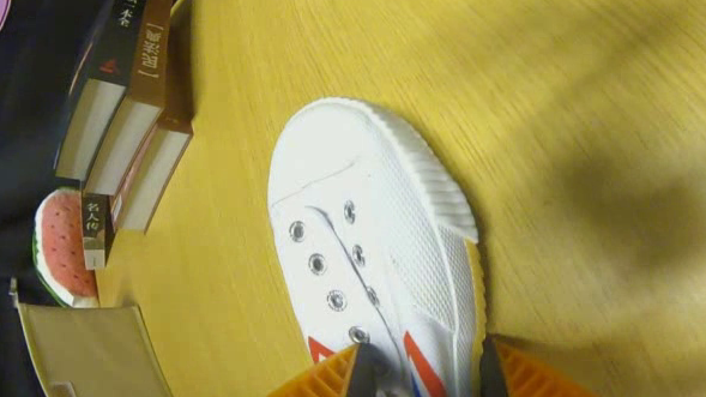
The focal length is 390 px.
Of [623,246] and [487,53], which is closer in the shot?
[623,246]

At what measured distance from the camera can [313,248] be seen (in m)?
0.173

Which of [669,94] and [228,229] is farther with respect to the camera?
[228,229]

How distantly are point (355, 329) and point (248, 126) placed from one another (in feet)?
0.676

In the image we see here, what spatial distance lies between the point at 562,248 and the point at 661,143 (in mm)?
60

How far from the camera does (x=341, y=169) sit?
0.541 feet

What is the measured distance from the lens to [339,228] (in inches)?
6.46

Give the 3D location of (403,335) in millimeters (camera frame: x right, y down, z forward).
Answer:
(17, 58, 137)

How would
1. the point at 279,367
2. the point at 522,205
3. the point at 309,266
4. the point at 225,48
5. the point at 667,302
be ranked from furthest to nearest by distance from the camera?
the point at 225,48 > the point at 279,367 > the point at 309,266 > the point at 522,205 > the point at 667,302

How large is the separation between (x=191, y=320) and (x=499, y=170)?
1.106 feet

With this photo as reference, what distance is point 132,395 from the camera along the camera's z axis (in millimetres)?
362

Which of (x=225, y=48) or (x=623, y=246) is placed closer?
(x=623, y=246)

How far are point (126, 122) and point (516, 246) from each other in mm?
356

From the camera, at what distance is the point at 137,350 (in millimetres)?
411

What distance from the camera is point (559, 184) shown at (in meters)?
0.136

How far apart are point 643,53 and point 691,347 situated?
0.132 meters

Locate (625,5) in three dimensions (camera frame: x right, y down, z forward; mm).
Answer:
(109, -95, 116)

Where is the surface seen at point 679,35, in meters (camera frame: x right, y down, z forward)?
(0.122, -0.075, 0.100)

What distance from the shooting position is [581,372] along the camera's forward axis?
12.1 cm

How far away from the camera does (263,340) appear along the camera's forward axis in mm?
266

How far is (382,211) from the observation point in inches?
5.82

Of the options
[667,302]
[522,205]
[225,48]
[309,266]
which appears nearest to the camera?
[667,302]

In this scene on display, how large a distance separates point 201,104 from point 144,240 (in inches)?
8.69
